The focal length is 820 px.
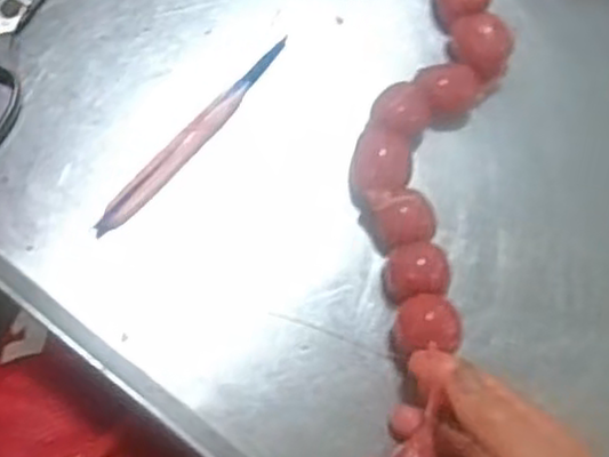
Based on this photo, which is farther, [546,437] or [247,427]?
[247,427]

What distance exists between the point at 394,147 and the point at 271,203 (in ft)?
0.297

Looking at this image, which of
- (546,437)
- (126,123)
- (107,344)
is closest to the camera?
(546,437)

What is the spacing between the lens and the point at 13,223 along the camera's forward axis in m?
0.490

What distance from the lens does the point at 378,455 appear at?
1.602 feet

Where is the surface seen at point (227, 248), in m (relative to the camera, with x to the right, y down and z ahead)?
(-0.050, 0.012, 0.532)

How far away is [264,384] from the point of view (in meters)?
0.499

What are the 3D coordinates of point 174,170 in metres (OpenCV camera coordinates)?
(-0.084, -0.037, 0.521)

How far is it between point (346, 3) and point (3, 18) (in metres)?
0.237

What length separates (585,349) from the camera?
20.56 inches

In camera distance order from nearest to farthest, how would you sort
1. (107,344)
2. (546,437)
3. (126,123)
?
(546,437) → (107,344) → (126,123)

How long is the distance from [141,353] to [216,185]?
0.410 ft

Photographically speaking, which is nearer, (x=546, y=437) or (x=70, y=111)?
(x=546, y=437)

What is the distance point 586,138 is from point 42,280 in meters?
0.361

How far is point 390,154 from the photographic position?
20.34 inches

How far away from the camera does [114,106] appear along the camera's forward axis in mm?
533

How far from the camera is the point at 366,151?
0.519 metres

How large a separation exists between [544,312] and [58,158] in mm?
317

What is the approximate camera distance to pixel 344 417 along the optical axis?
49.5 centimetres

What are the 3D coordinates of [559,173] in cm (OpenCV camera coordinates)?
(16.2, -3.8, 56.0)

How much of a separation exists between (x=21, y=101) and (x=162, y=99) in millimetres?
94

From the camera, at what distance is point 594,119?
0.569 metres
